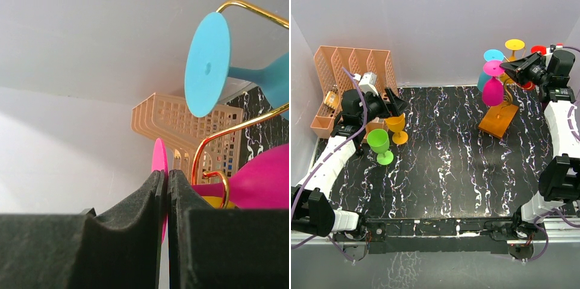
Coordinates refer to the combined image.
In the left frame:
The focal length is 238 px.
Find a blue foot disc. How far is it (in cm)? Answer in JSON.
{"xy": [206, 63], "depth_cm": 18.3}
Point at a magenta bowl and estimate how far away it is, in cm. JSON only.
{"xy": [287, 186], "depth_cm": 16.4}
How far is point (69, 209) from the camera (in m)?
0.86
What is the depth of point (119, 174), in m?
0.94
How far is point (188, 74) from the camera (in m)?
0.21
